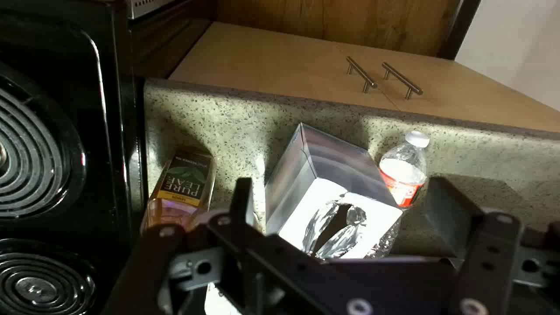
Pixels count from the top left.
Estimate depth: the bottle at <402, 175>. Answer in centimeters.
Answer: 42.0
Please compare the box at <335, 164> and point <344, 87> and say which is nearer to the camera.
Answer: box at <335, 164>
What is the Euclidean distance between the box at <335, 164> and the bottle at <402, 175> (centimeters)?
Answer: 11.7
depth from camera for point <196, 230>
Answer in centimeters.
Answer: 11.9
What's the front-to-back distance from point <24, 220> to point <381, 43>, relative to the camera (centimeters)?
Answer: 81.0
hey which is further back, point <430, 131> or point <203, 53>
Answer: point <203, 53>
